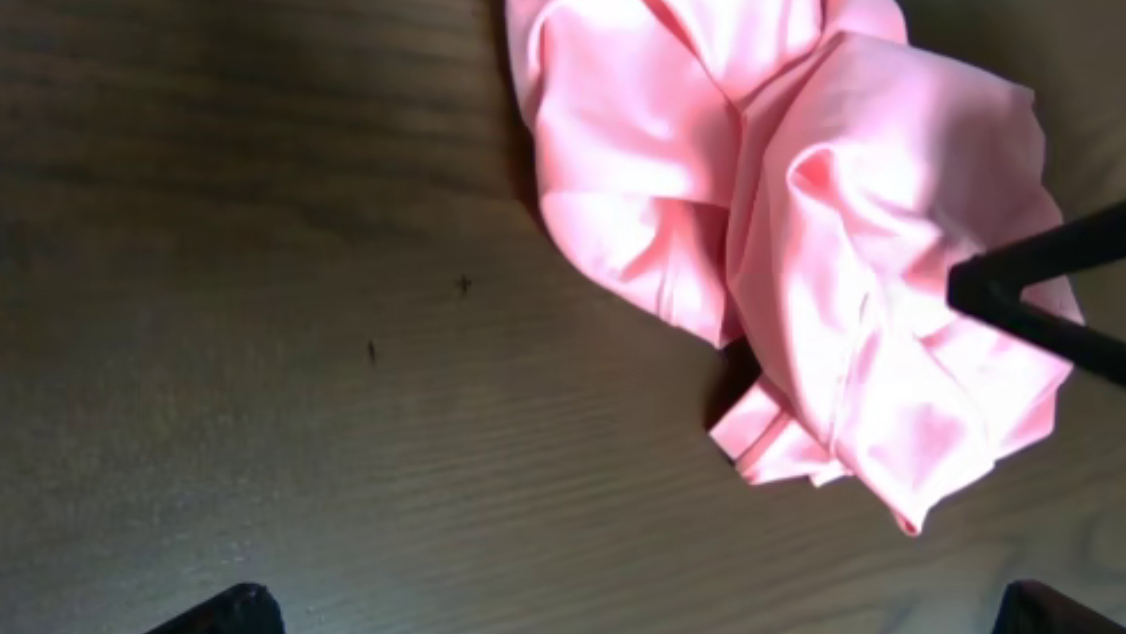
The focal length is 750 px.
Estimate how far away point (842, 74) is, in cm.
25.7
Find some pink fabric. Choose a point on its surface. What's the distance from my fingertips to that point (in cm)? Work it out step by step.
Where the fingertips would meet: pixel (616, 620), depth ≈ 9.5 cm
Pink fabric: pixel (784, 161), depth ≈ 24.4 cm
Ahead = object depth - fingertip depth = 24.4 - 9.5 = 14.9 cm
Right of the fingertips ≈ 5.3 cm
Down from the fingertips ≈ -9.7 cm
Straight-line distance = sqrt(ahead^2 + right^2 + down^2) = sqrt(14.9^2 + 5.3^2 + (-9.7)^2) = 18.6 cm
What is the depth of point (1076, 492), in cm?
41.8
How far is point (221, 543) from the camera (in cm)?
20.8
